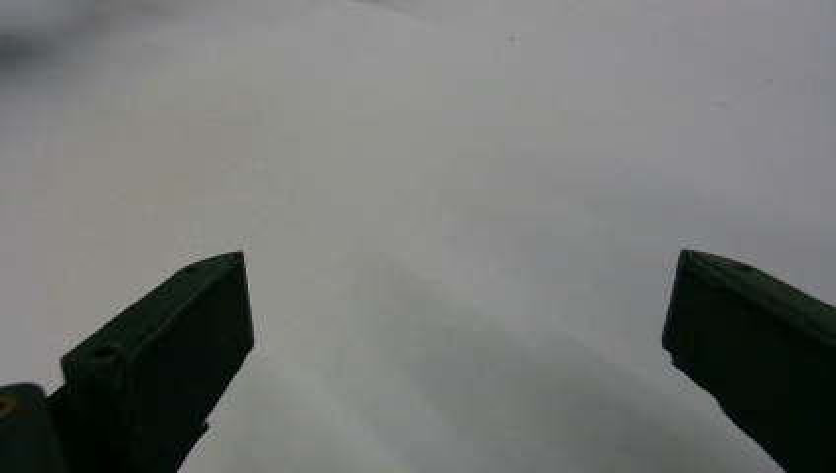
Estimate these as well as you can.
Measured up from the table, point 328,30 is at 0.0 cm.
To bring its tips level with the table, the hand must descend 3.3 cm.
